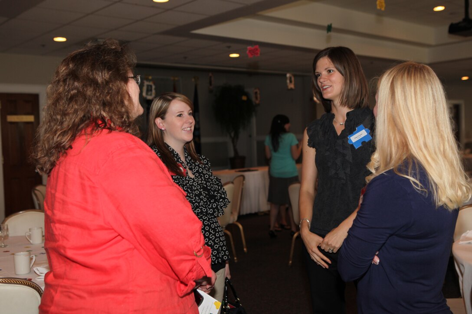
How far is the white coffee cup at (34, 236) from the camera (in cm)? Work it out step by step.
Opposite edges: (25, 235), (42, 235)
Real span ≈ 11.6 cm
Span in the image = 42 - 25 = 17 px
Focal length ≈ 430 px
Distance from the camera = focal length × real span / span in the image = 430 × 11.6 / 17 = 293.4 cm
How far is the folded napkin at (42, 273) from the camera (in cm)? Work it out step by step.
Opposite edges: (33, 270), (49, 270)
Real span ≈ 8.2 cm
Span in the image = 49 - 33 = 16 px
Distance from the camera = focal length × real span / span in the image = 430 × 8.2 / 16 = 220.4 cm
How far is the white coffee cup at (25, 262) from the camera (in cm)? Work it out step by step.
Opposite edges: (24, 251), (24, 274)
Real span ≈ 11.9 cm
Span in the image = 274 - 251 = 23 px
Distance from the camera = focal length × real span / span in the image = 430 × 11.9 / 23 = 222.5 cm
